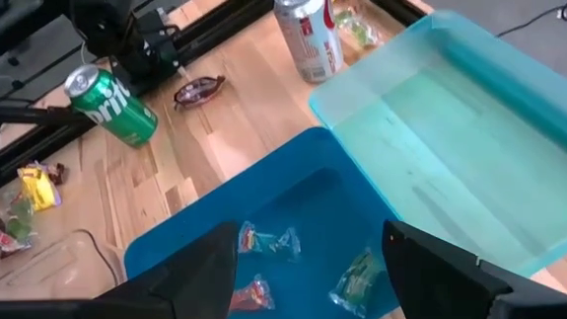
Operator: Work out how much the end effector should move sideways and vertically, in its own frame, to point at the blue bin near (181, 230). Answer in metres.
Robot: left by 0.126 and down by 0.126
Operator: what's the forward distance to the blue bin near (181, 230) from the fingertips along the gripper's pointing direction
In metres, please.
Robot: 0.220
